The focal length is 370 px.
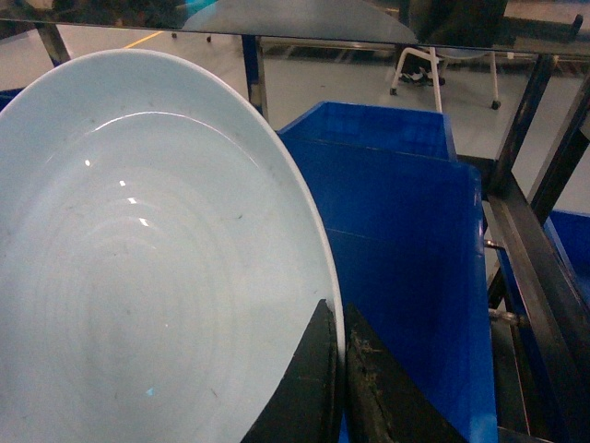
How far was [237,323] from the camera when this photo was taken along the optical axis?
11.6cm

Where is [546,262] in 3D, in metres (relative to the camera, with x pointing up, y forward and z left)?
(-0.059, 0.657, -0.440)

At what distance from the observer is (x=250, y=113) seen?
9.6cm

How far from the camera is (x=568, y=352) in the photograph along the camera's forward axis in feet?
1.64

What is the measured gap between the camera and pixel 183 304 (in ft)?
0.41

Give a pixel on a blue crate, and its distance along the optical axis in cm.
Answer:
(406,248), 60.8 cm

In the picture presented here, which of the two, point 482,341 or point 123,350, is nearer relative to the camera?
point 123,350

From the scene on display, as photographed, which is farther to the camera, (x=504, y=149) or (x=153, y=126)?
(x=504, y=149)

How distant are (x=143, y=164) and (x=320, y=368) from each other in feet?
0.33

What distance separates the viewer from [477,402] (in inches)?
9.02

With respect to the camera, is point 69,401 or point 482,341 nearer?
point 69,401

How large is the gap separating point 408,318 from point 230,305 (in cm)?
42.9

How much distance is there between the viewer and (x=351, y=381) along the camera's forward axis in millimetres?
80

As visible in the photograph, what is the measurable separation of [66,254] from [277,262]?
0.298 ft

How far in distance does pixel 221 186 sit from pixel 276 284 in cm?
3.7

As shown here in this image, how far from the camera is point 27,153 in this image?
0.460 feet

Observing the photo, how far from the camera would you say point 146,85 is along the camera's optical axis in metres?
0.12

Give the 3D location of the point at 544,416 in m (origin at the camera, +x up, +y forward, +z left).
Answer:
(-0.228, 0.447, -0.296)
